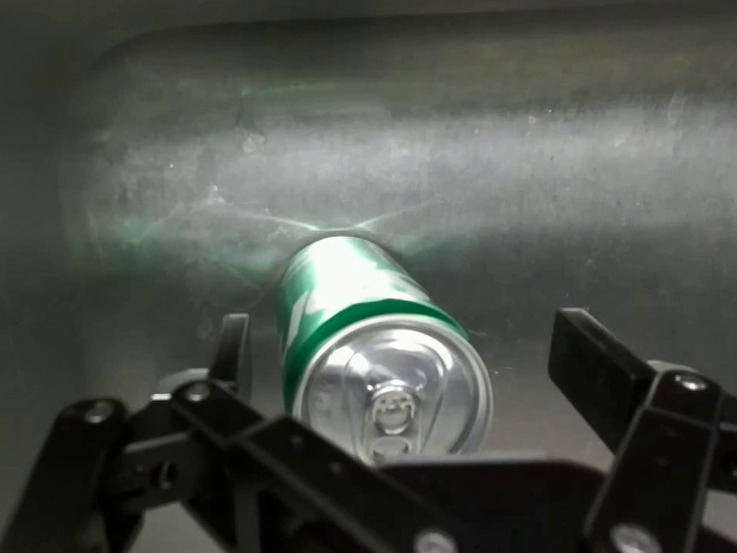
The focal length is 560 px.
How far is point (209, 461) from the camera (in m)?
0.111
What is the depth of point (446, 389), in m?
0.154
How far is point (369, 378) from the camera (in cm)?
15.2
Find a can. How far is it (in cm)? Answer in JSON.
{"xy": [387, 385], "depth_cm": 15.1}
